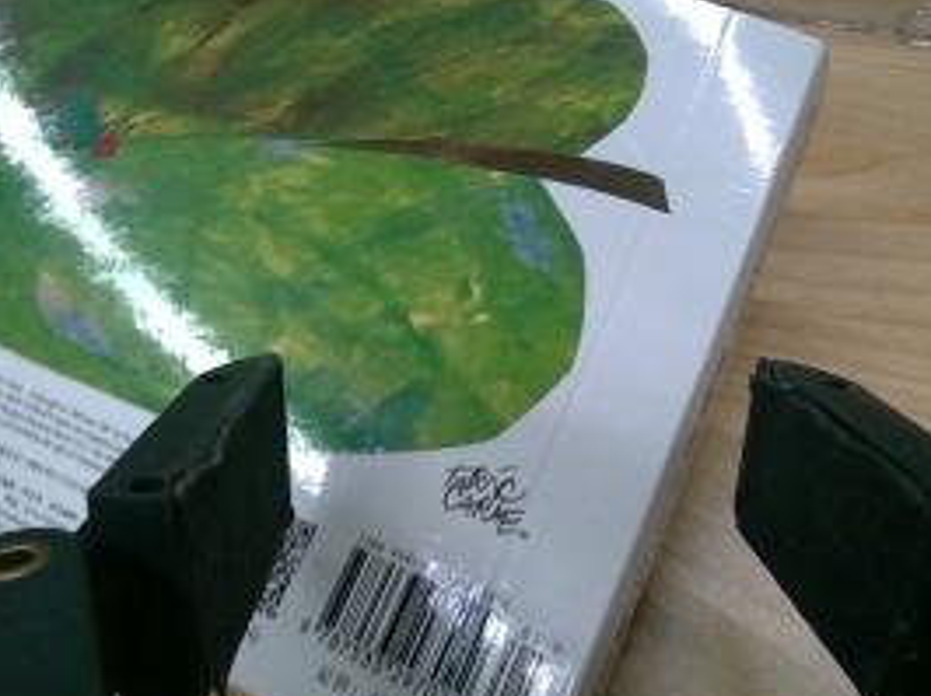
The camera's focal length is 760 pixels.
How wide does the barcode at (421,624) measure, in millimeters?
Approximately 15 mm.
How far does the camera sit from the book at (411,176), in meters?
I'd estimate 0.122 m.
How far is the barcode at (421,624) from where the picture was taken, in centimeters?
Estimated at 10.2 cm.
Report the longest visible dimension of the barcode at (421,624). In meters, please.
It's about 0.029 m long.
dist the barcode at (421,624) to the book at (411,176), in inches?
Around 2.7 in.
